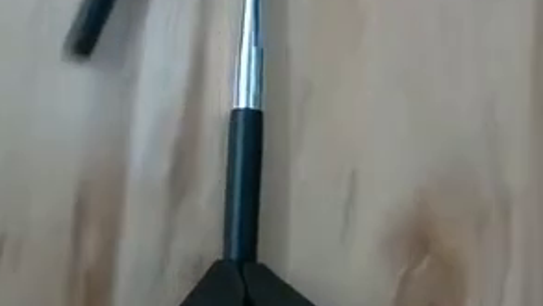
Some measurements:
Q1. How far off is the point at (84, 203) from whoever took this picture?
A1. Depth: 75 mm.

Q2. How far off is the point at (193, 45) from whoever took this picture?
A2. Depth: 83 mm.

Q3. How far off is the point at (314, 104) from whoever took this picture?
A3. Depth: 87 mm.

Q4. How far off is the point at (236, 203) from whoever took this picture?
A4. Depth: 82 mm.

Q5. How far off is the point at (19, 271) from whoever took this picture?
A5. Depth: 72 mm.

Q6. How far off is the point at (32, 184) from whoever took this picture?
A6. Depth: 73 mm.

